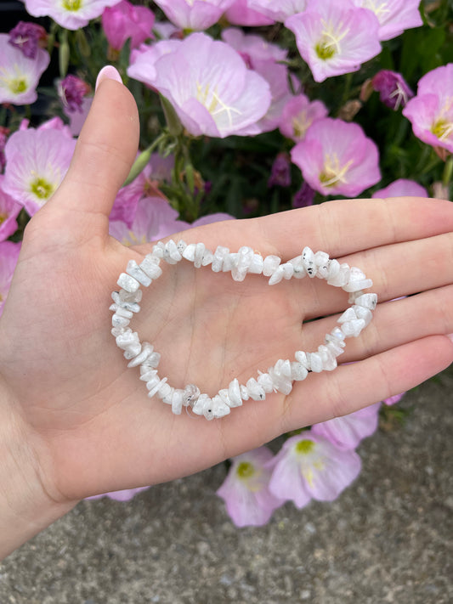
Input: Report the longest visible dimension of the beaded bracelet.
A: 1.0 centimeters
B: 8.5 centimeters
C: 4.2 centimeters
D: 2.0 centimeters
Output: B
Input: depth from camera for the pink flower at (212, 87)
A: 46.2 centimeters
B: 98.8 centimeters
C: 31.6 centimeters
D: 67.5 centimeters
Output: C
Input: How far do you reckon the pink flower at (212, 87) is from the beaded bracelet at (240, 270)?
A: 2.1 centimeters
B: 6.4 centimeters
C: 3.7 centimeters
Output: B
